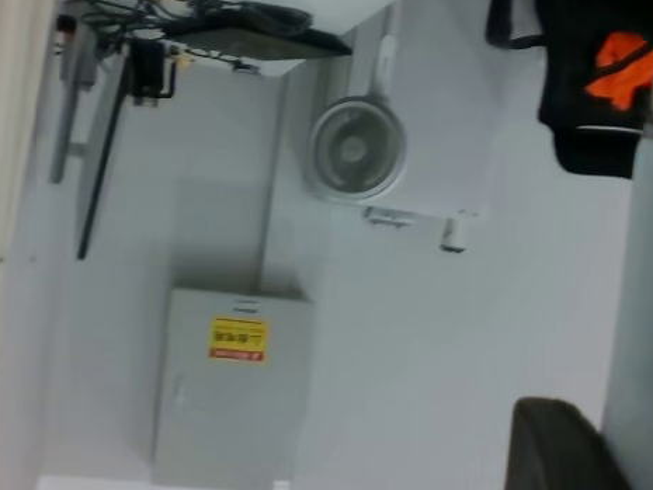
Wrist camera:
### How far away from the viewer does the surface at 429,260 sit in m? Reply in plain English.
Close to 3.13 m.

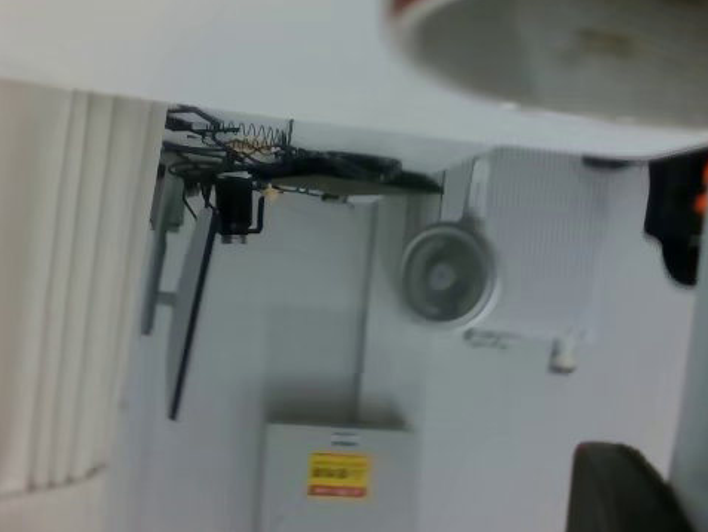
### How far away from the viewer does the surface at 6,452 sit in m? Reply in plain English.
Close to 0.69 m.

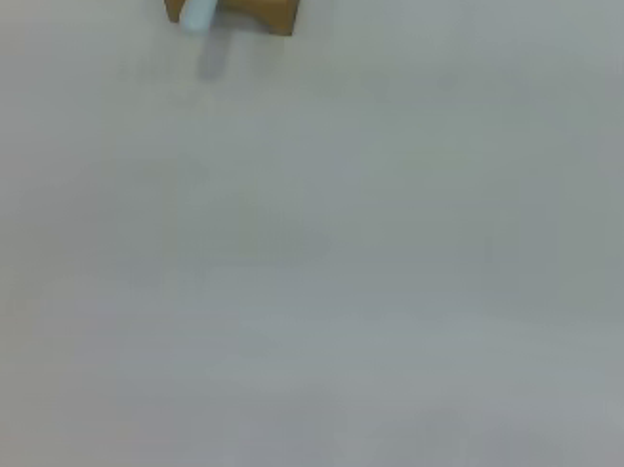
### How far away from the viewer does the surface at 468,222 sit in m? Reply in plain English.
Close to 0.52 m.

